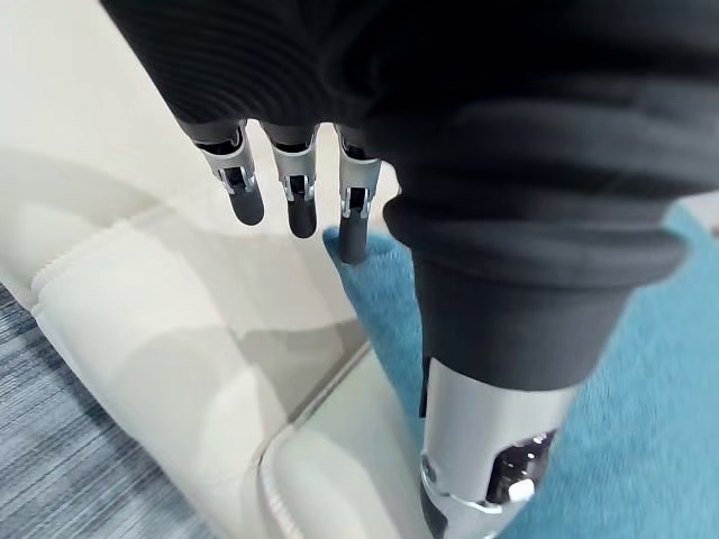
dist the spot at pixel x=153, y=107 to the spot at pixel x=606, y=354? Give it in cm.
Answer: Somewhere around 29.0 cm.
closest to cam between the spot at pixel x=520, y=441 and the spot at pixel x=66, y=48?
Answer: The spot at pixel x=520, y=441, it seems.
What's the as-the-crow-flies distance from the spot at pixel x=608, y=352 to the spot at pixel x=66, y=61? Give it in cm.
Answer: That's roughly 32.2 cm.
